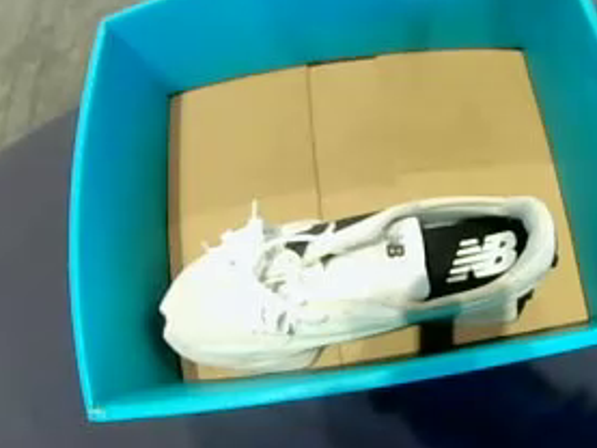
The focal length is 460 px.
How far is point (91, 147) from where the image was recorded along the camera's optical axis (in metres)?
0.305

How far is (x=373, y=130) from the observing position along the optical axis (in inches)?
15.67

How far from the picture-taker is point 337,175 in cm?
39.4

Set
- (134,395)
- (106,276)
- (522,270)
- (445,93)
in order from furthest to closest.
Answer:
(445,93) > (106,276) > (134,395) > (522,270)

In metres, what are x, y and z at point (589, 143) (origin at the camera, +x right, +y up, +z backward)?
(0.210, 0.070, -0.287)

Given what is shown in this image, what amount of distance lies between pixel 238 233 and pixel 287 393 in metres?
0.127

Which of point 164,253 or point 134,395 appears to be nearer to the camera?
point 134,395

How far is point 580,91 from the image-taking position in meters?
0.287

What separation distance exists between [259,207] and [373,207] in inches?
3.92

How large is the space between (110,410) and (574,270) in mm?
364

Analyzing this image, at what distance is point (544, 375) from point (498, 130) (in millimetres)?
222

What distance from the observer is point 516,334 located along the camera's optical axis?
1.057 feet

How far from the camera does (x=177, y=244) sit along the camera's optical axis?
1.337 ft

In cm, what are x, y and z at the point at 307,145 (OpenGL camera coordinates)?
(0.6, 7.0, -40.7)

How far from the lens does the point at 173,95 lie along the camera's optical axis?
17.76 inches

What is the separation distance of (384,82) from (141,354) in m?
0.311

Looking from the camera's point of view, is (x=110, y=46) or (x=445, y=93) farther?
(x=445, y=93)

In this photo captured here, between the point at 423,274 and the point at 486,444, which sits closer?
the point at 423,274

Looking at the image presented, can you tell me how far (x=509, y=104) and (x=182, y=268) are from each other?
332 mm

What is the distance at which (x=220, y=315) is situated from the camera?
1.002 feet

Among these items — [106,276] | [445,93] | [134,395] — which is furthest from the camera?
[445,93]

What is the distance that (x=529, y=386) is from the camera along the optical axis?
1.032ft

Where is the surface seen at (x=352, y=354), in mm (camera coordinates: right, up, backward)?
(41, -103, -349)
